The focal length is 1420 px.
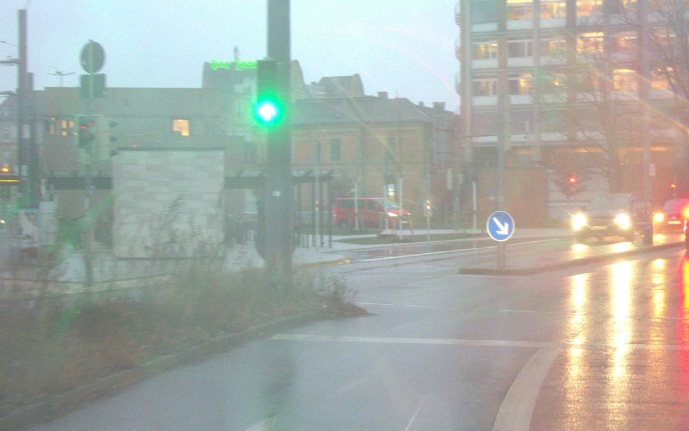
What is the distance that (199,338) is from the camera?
13583 millimetres

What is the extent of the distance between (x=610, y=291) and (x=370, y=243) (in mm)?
4826

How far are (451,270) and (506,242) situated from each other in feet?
4.03

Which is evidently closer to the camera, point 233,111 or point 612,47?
point 612,47

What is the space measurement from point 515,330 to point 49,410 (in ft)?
63.9

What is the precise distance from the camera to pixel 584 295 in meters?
28.0

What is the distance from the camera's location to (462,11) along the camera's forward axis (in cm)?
2810

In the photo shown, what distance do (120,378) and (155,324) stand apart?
2.54 metres

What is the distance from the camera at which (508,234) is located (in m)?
28.3

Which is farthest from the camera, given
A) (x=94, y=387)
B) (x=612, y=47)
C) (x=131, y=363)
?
(x=612, y=47)

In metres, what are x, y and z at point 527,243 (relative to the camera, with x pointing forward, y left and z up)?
(28.22, -3.64, -0.55)

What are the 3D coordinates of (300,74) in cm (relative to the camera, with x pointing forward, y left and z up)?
(1850, 57, 183)

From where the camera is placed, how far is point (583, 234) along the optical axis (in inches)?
1104

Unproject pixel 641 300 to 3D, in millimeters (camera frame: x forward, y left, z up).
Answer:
(27763, -5797, -1643)

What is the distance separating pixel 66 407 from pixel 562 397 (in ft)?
63.4

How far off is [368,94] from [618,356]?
7.12 meters

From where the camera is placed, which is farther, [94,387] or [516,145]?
[516,145]

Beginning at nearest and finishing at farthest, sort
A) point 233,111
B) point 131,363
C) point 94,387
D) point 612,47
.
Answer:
point 94,387 < point 131,363 < point 612,47 < point 233,111

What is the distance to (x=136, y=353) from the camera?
11.9 m

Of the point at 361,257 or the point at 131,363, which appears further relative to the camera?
the point at 361,257

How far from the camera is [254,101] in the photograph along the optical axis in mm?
18053

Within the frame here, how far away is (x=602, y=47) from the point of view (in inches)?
1099

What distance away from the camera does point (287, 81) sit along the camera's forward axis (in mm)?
18293
